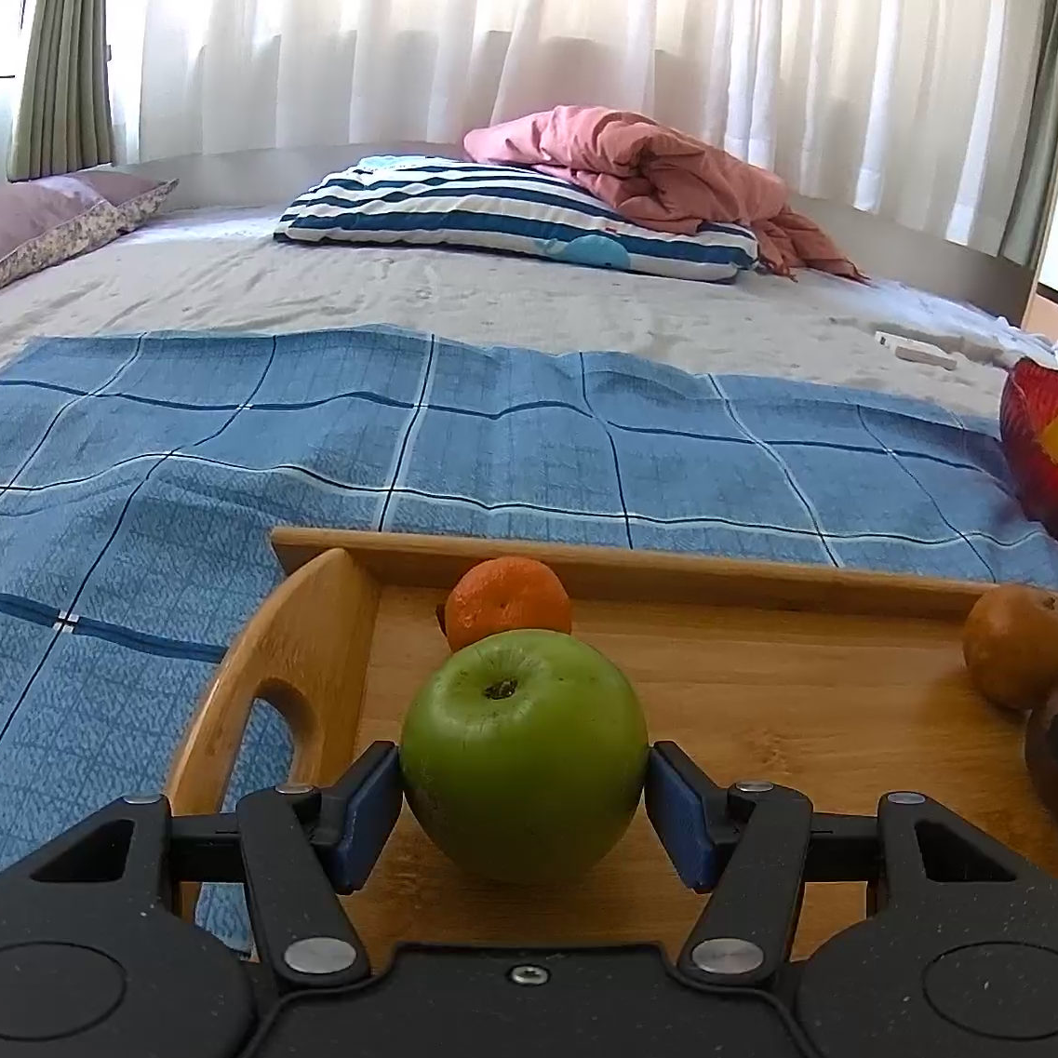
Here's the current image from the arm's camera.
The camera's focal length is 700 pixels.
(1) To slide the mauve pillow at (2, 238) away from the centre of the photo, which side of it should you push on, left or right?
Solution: right
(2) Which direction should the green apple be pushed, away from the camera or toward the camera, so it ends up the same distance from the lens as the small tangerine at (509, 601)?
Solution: away from the camera
